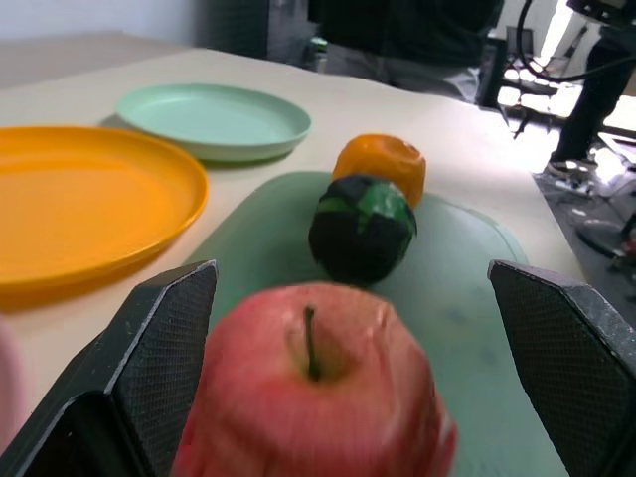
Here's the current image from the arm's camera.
point [404, 43]-point [224, 436] closer to camera:
point [224, 436]
camera-to-point [15, 190] distance:
26 centimeters
depth reading for point [178, 377]:
8 centimeters
more distant: point [599, 368] or point [522, 308]:
point [522, 308]
point [192, 259] depth:
23 centimeters
3D distance between point [192, 259] and point [599, 368]:
20 centimeters
dist point [404, 43] to point [224, 436]:
96 centimeters
